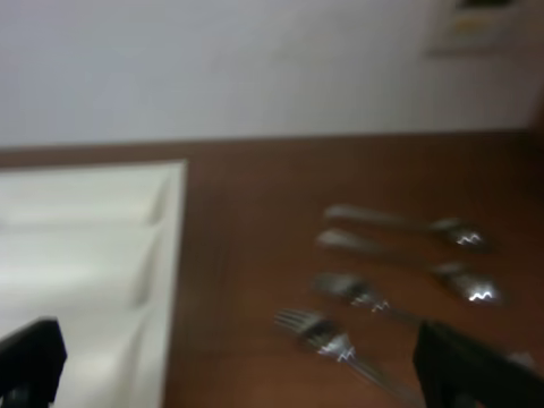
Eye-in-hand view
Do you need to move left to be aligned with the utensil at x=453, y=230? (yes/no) no
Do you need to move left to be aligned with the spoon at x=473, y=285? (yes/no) no
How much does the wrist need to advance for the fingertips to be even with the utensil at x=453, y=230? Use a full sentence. Along where the gripper points, the separation between its tips and the utensil at x=453, y=230 is 30 centimeters.
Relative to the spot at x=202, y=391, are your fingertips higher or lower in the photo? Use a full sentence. The fingertips are higher in the photo.
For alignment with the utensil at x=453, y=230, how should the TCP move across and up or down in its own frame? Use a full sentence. In the gripper frame, pointing the fingers straight at the utensil at x=453, y=230 calls for a shift of 25 centimeters right and 13 centimeters down.
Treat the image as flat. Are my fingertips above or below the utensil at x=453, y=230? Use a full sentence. The fingertips appear below the utensil at x=453, y=230 in the image.
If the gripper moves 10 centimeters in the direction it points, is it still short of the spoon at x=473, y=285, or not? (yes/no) yes
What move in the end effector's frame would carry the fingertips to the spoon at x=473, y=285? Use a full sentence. In the end effector's own frame, reaching the spoon at x=473, y=285 takes a move of 23 centimeters right, 15 centimeters down and 22 centimeters forward.
